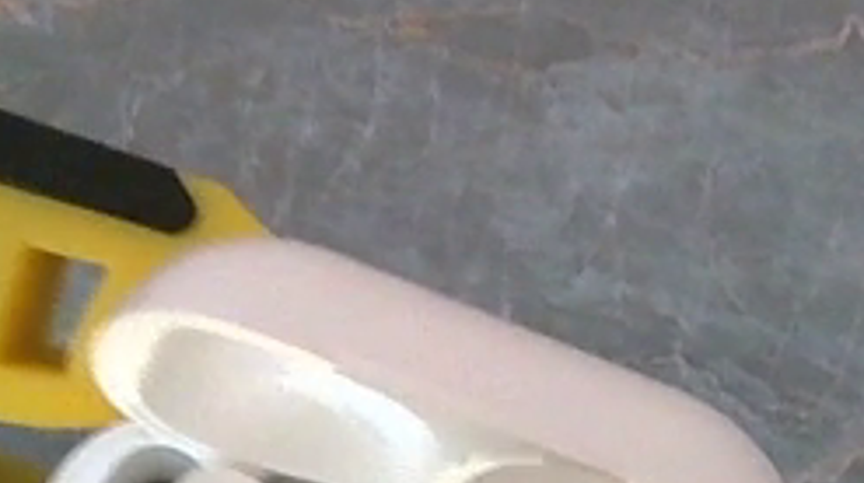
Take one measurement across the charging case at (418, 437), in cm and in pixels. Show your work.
Real size ~ 5.6 cm
Opposite edges: (87, 441), (741, 434)
Size in pixels = sqrt((741 - 87)**2 + (441 - 434)**2) = 654 px
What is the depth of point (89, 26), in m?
0.44
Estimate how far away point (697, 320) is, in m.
0.33
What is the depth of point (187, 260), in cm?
10.7
